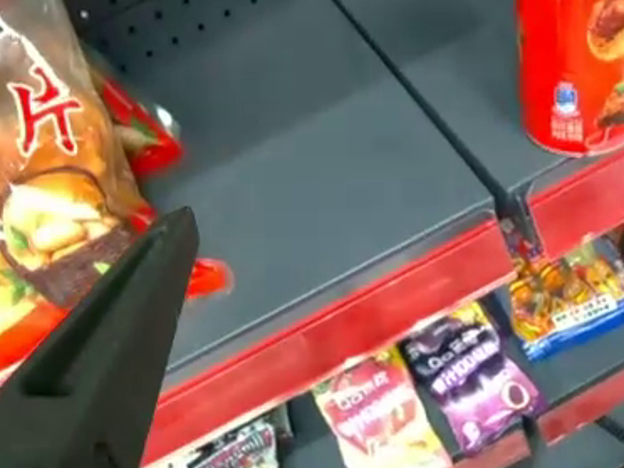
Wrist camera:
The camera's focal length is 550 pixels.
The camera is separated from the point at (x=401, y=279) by 28.8 cm.
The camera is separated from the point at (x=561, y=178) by 28.1 cm.
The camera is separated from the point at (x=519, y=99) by 32.3 cm.
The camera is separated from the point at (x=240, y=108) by 41.7 cm.
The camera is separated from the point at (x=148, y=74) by 49.4 cm.
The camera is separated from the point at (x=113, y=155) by 33.9 cm.
